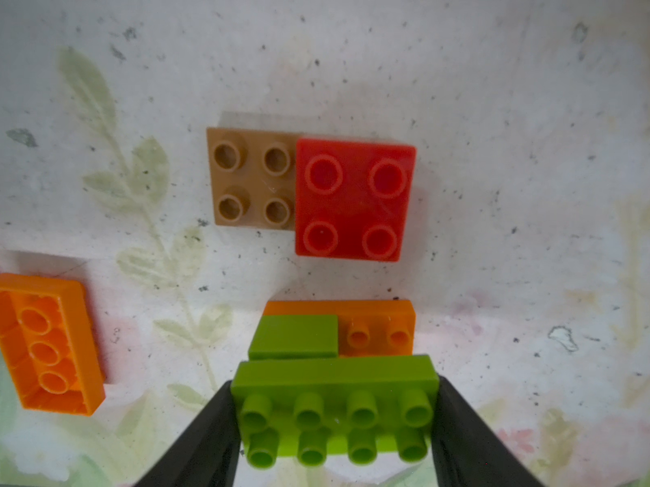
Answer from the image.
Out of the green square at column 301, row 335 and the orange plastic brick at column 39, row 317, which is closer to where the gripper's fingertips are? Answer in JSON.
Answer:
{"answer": "green square"}
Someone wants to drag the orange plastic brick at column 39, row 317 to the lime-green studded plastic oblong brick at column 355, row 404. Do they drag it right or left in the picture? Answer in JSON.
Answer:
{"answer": "right"}
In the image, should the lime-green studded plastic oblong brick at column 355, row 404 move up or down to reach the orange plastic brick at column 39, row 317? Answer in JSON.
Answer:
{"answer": "up"}
